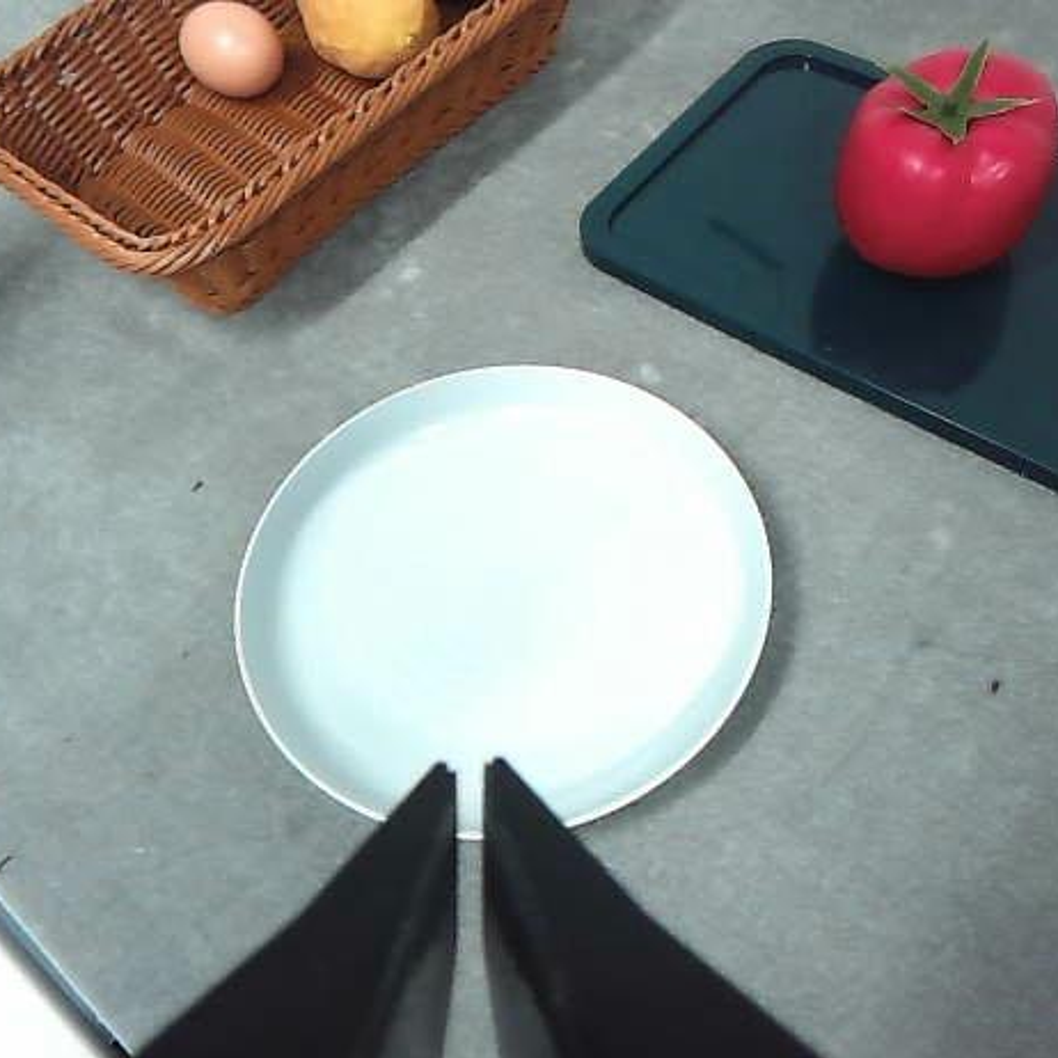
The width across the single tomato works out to 0.072 m.
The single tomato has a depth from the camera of 0.358 m.
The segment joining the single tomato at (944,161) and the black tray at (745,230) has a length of 0.094 m.
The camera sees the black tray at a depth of 0.440 m.
